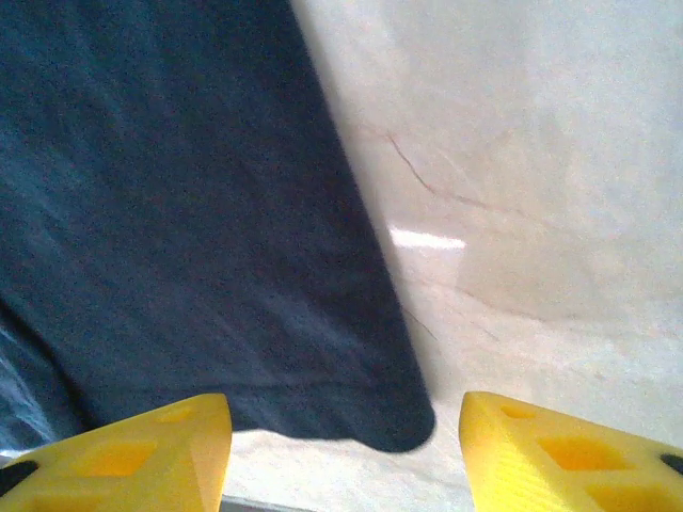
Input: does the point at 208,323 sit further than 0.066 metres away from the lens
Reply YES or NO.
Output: YES.
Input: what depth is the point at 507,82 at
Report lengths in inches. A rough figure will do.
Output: ~3 inches.
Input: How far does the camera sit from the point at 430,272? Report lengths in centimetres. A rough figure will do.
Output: ~11 centimetres.
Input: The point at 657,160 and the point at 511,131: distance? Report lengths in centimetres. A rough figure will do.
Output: ~3 centimetres.
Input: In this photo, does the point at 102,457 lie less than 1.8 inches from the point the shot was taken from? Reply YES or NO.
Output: NO.
